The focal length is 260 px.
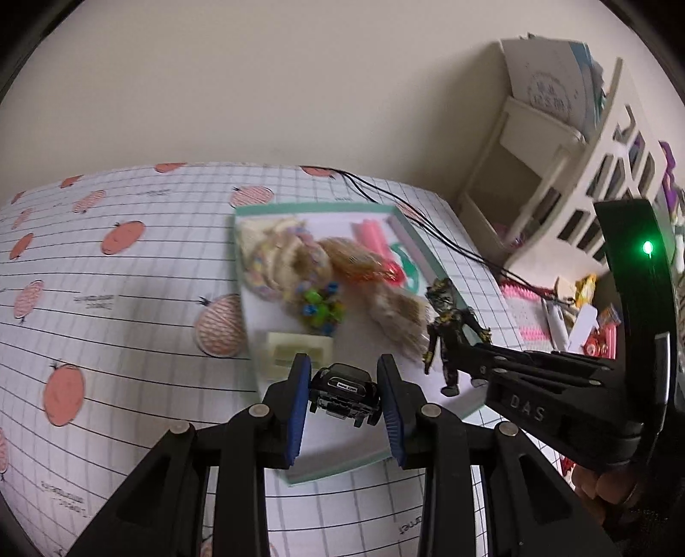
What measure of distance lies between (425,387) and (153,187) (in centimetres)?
48.7

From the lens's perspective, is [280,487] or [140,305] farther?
[140,305]

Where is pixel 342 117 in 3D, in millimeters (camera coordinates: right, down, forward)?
(2, -339, 421)

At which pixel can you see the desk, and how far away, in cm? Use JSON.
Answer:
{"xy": [129, 343], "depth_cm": 18.6}

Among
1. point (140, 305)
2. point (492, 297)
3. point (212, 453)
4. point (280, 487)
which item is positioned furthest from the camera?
point (492, 297)

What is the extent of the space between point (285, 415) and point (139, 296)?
0.794 feet

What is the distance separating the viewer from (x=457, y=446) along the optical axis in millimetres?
60

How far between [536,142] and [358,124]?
0.352 metres

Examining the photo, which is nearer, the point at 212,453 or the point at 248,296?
the point at 212,453

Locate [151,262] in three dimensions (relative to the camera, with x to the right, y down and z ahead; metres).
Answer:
(-0.221, -0.038, 0.247)

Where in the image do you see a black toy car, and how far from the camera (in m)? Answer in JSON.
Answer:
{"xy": [345, 389], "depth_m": 0.107}

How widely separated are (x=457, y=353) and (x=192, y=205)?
14.69 inches

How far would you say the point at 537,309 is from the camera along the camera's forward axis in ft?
1.236

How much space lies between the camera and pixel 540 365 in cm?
13.5

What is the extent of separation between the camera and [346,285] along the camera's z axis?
0.285 m

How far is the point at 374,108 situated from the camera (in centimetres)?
41.1

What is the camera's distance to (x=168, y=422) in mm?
159

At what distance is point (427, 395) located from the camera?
22.9cm

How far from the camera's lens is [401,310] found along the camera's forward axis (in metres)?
0.241
